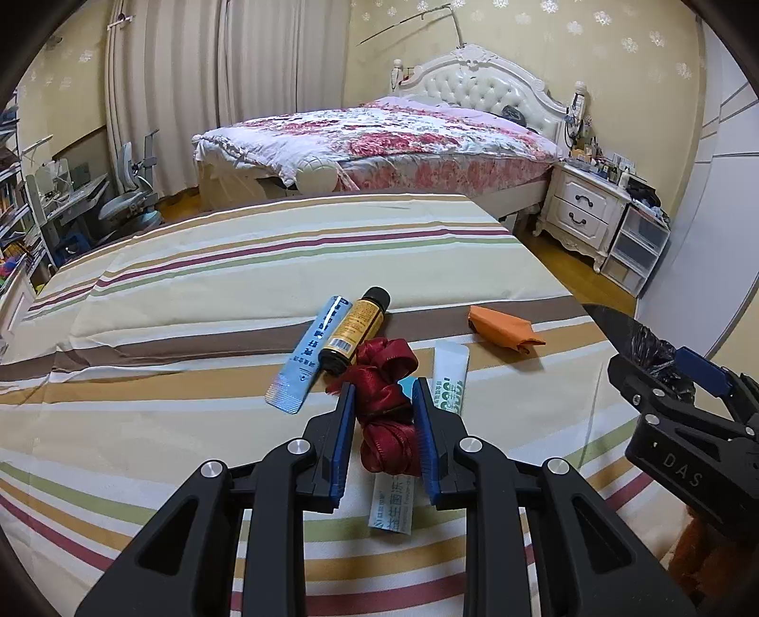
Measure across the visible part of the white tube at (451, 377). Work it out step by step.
Real size ~ 2.1 cm
Edges: (432, 375), (466, 379)
Size in pixels = sqrt((466 - 432)**2 + (379 - 375)**2) = 34 px
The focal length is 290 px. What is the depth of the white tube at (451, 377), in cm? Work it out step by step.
Depth = focal length * real size / size in pixels = 290 * 2.1 / 34 = 17.9 cm
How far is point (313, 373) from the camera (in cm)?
17.2
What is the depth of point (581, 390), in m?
0.17
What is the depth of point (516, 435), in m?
0.15
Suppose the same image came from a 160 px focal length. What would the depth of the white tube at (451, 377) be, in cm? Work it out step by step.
Depth = focal length * real size / size in pixels = 160 * 2.1 / 34 = 9.9 cm
